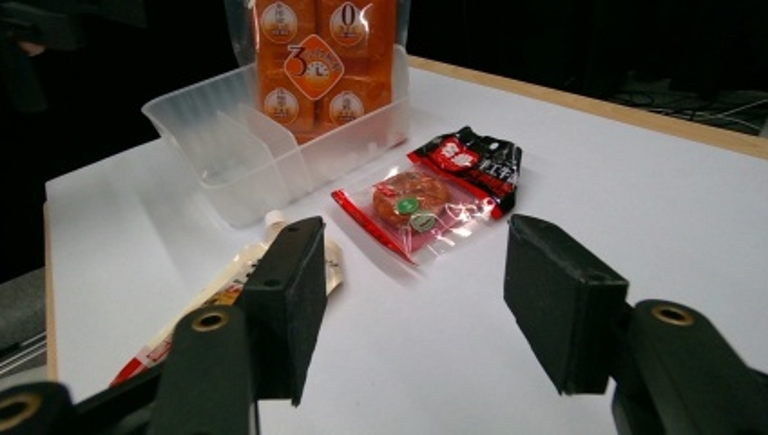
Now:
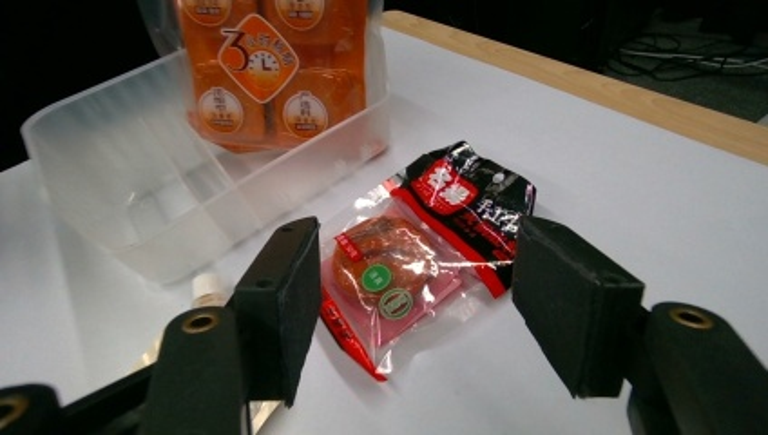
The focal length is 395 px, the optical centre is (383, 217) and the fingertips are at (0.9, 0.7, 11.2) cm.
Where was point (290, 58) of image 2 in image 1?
[338, 67]
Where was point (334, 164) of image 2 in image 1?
[367, 145]
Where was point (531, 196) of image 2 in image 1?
[518, 153]
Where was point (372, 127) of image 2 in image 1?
[396, 120]
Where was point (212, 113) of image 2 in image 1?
[274, 108]
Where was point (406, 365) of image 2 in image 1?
[432, 260]
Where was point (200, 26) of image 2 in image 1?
[272, 43]
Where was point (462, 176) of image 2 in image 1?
[468, 148]
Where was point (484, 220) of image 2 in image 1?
[485, 173]
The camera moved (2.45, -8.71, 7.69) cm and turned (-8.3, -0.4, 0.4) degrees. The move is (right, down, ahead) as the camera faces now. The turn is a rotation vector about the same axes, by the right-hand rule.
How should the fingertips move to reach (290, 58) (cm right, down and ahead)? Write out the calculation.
Match in image 1: (338, 67)
Lens distortion: small
Corrected for the turn = (338, 67) rotated by (8.3, 0.4, -0.4) degrees = (336, -2)
Parallax in y = -2 - 58 = -60 px
Pixels from centre = -2 - 217 = -219 px
Depth = (focal length × move down - pixels from centre × move ahead) / parallax = (395 × (-8.71) - (-219) × 7.69) / (-60) = (-3440.45 - (-1684.11)) / (-60) = -1756.34 / (-60) = 29.3 cm
Right of the camera = (x - centre x) × depth / focal length = (290 - 383) × 29.3 / 395 = -6.9 cm
Down from the camera = (y - centre y) × depth / focal length = (58 - 217) × 29.3 / 395 = -11.8 cm
Offset = (right, down, depth) - fingertips = (-6.9, -11.8, 29.3) - (0.9, 0.7, 11.2) = (-7.8, -12.5, 18.1) cm
Between the fingers? no
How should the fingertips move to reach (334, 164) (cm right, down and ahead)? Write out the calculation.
Match in image 1: (367, 145)
Lens distortion: small
Corrected for the turn = (367, 145) rotated by (8.3, 0.4, -0.4) degrees = (368, 84)
Parallax in y = 84 - 164 = -80 px
Pixels from centre = 84 - 217 = -133 px
Depth = (focal length × move down - pixels from centre × move ahead) / parallax = (395 × (-8.71) - (-133) × 7.69) / (-80) = (-3440.45 - (-1022.77)) / (-80) = -2417.68 / (-80) = 30.2 cm
Right of the camera = (x - centre x) × depth / focal length = (334 - 383) × 30.2 / 395 = -3.7 cm
Down from the camera = (y - centre y) × depth / focal length = (164 - 217) × 30.2 / 395 = -4.1 cm
Offset = (right, down, depth) - fingertips = (-3.7, -4.1, 30.2) - (0.9, 0.7, 11.2) = (-4.6, -4.8, 19.0) cm
Between the fingers? no
